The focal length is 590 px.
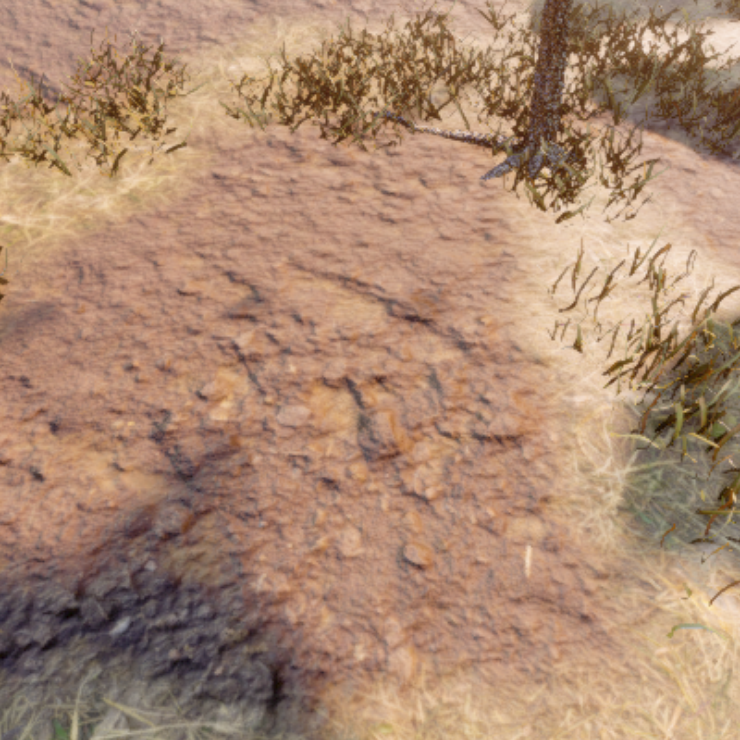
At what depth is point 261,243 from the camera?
17.0 ft

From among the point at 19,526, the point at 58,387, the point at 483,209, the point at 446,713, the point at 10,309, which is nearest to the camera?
the point at 446,713

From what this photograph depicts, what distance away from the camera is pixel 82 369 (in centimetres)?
402

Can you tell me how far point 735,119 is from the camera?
22.4 feet

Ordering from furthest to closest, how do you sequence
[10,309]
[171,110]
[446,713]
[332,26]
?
1. [332,26]
2. [171,110]
3. [10,309]
4. [446,713]

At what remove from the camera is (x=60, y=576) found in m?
2.92

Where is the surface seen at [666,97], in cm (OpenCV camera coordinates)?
(307, -280, 676)

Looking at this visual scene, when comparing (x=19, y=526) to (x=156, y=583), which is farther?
(x=19, y=526)

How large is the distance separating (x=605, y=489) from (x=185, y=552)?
242 cm

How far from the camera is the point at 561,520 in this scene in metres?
3.33

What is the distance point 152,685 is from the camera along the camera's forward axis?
2569 mm

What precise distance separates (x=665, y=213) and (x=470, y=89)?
2.42m

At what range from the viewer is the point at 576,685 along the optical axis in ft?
8.82

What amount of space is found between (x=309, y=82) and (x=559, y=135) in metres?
2.71

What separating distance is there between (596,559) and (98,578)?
264 cm

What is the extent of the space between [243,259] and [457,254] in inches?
70.7

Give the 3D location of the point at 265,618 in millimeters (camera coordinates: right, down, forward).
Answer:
(-530, 1254, 2827)

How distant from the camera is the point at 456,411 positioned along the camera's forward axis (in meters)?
3.89

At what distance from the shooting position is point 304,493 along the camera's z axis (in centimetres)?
338

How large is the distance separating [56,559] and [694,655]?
10.7 feet

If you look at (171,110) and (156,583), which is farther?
(171,110)

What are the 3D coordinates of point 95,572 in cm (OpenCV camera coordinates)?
(-147, 108, 295)

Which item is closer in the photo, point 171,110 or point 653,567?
point 653,567
